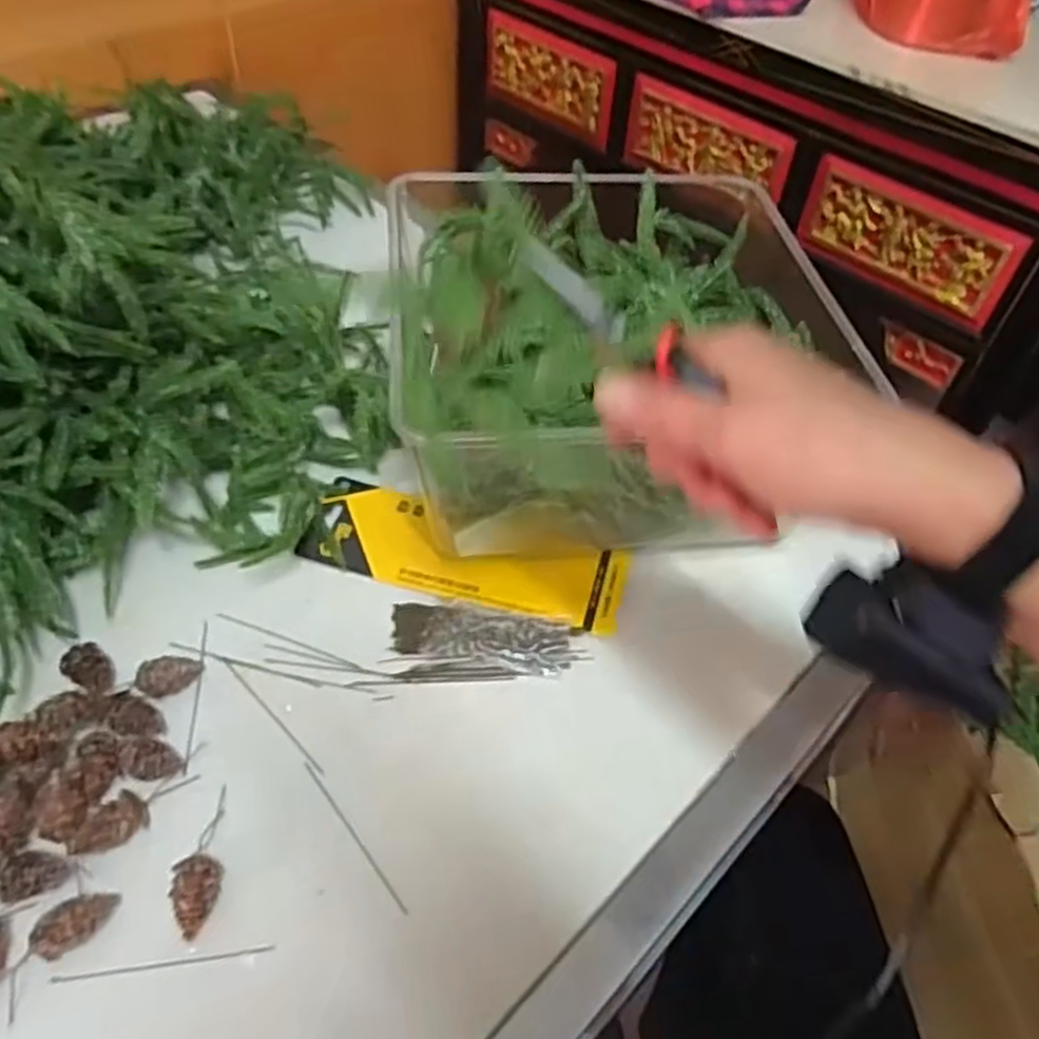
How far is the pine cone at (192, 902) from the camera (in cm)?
40.5
